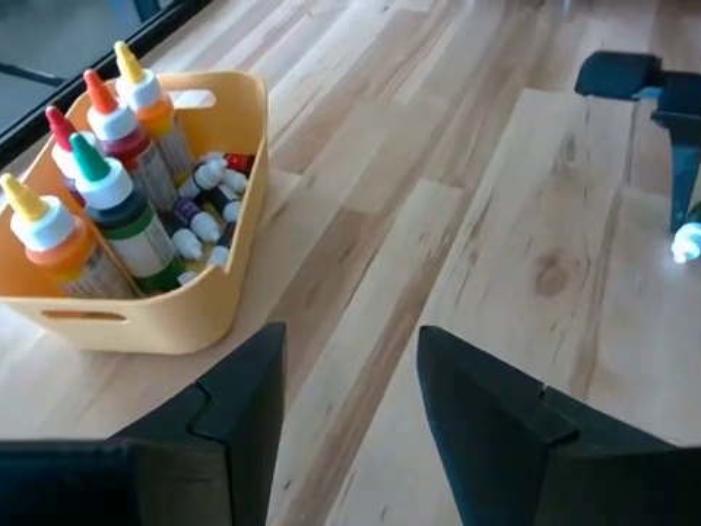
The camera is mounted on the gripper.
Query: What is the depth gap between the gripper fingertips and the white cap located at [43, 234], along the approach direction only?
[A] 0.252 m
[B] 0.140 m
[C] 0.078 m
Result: B
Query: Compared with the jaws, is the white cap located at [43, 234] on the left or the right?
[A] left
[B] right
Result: A
